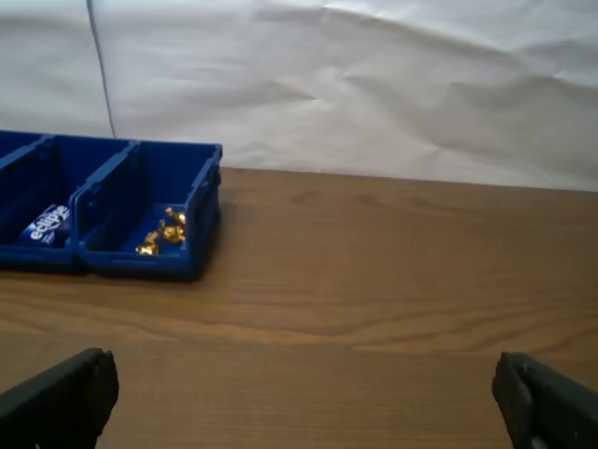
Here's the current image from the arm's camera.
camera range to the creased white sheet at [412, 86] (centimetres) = 54.7
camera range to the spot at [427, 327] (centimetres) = 34.2
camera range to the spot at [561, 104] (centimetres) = 55.0
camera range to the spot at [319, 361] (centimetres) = 30.4
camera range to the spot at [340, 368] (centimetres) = 29.9
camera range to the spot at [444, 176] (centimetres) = 61.1
